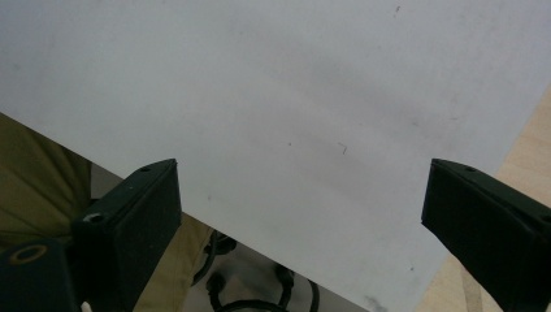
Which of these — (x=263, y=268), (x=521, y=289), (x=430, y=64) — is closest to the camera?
(x=521, y=289)

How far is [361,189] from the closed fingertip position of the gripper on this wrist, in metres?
0.112

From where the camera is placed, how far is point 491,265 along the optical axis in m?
0.070

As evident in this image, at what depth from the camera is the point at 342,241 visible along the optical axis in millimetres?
212

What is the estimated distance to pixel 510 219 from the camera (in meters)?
0.064

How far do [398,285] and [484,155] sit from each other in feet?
0.371

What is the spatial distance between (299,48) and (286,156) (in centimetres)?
8.0

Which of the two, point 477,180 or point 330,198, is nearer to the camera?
point 477,180

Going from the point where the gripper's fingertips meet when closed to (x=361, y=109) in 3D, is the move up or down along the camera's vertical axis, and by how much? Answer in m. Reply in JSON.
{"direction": "up", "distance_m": 0.042}

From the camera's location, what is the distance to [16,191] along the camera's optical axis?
39.3cm

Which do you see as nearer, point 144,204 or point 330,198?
point 144,204

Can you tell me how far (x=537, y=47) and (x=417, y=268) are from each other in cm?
17.5

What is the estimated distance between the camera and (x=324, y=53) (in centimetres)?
20.5

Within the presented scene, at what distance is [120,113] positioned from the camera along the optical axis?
222mm

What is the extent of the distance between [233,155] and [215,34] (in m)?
0.092

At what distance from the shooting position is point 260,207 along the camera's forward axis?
8.50 inches

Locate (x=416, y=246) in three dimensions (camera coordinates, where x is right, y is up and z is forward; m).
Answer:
(0.105, -0.066, 0.207)

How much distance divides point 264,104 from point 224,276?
2.696 ft

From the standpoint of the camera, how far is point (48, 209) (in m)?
0.408

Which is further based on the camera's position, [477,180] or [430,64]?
[430,64]

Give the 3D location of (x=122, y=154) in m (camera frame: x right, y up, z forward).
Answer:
(-0.121, 0.002, 0.224)

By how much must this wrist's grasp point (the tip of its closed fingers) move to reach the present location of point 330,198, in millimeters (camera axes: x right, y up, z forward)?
(33, -23, 98)

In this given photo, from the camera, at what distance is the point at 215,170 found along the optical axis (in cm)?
21.8

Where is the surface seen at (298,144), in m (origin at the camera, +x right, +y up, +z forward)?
(0.018, 0.009, 0.211)

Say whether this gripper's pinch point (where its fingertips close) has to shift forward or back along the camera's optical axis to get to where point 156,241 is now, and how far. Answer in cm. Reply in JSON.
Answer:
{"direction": "back", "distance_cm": 3.3}

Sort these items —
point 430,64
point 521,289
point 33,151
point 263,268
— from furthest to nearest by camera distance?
point 263,268 > point 33,151 > point 430,64 > point 521,289

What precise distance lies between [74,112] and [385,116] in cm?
24.2
